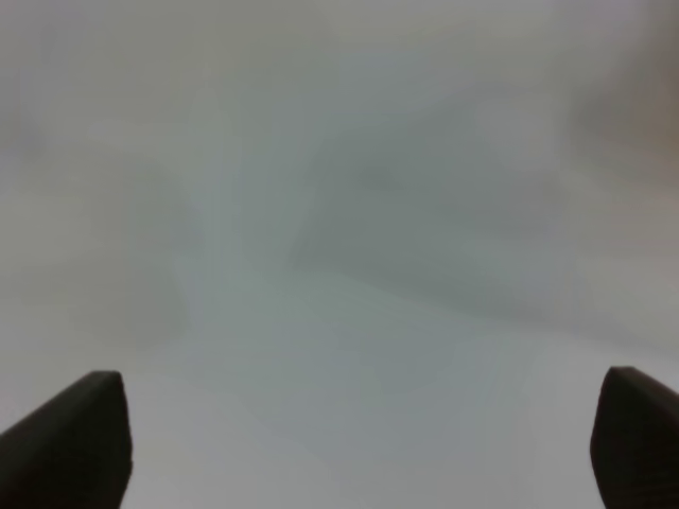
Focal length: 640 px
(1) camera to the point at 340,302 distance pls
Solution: 205 mm
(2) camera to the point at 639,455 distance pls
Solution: 106 mm
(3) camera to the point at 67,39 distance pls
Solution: 195 mm
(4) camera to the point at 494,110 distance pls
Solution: 219 mm
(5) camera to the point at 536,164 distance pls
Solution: 221 mm
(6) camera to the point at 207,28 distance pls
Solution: 204 mm
